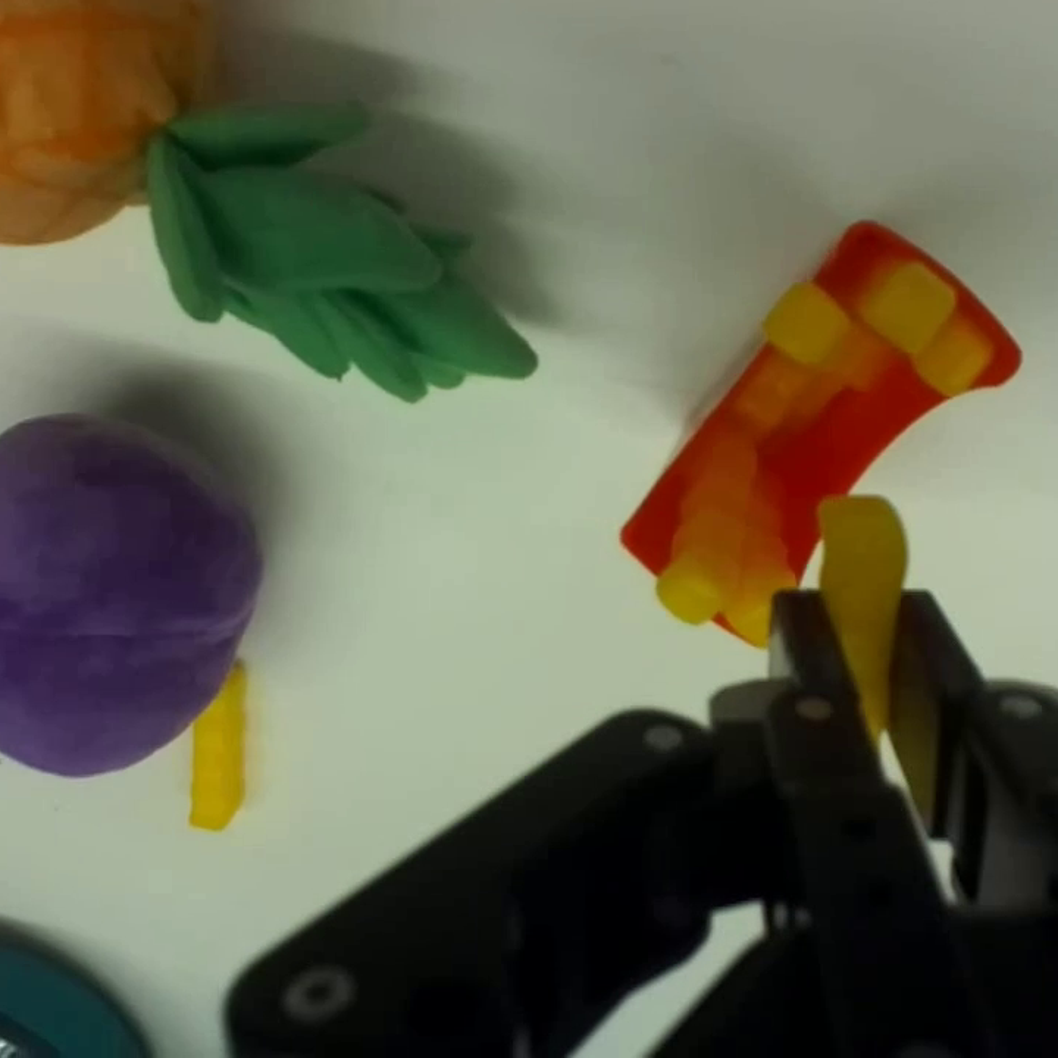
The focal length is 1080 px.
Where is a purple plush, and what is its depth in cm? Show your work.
Pixel: (96, 588)
Edge pixels: (22, 763), (141, 436)
Size in pixels = √((141 - 22)² + (763 - 436)²) = 348 px
Physical size ≈ 7.8 cm
Depth = focal length × physical size / size in pixels = 1080 × 7.8 / 348 = 24.2 cm
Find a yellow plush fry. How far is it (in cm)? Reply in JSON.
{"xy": [866, 551], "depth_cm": 16.2}
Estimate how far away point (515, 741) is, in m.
0.297
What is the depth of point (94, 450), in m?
0.232
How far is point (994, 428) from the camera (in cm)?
24.9
